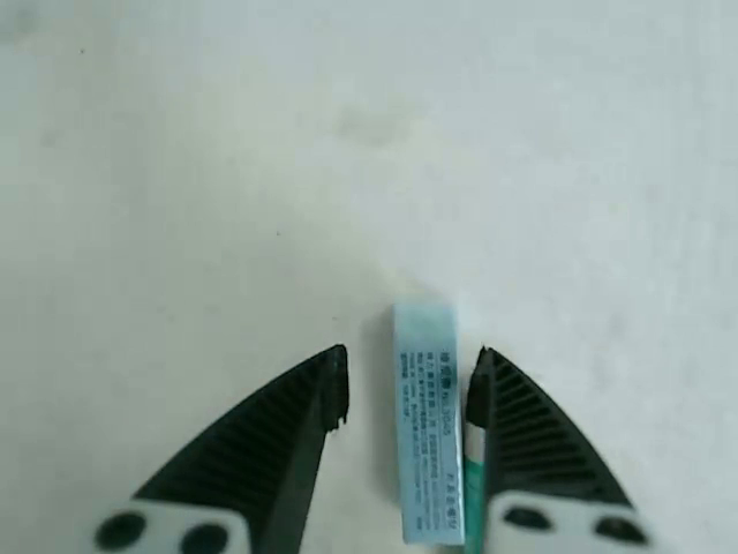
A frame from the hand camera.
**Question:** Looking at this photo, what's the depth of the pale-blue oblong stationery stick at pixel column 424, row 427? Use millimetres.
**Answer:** Close to 131 mm.

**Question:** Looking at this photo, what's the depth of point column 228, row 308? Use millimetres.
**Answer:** Close to 146 mm.

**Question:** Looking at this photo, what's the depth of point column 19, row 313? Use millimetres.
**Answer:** Close to 146 mm.

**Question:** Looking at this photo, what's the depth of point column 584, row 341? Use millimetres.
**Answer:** Close to 144 mm.

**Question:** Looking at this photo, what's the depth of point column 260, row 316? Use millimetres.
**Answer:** Close to 146 mm.

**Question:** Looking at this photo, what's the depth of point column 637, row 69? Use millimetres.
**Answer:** Close to 138 mm.

